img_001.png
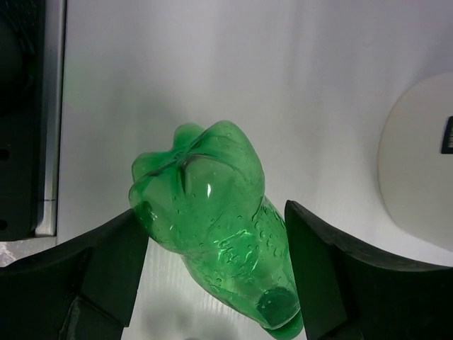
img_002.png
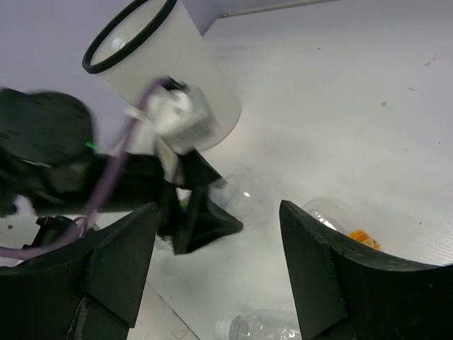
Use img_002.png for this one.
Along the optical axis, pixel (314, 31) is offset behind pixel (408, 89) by 190 millimeters.
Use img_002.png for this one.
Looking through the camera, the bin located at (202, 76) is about 461 millimeters away.
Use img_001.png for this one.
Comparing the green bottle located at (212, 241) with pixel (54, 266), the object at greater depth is the green bottle located at (212, 241).
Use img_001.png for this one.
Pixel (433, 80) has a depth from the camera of 235 millimeters.
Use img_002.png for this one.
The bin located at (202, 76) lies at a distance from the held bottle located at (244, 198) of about 212 millimeters.
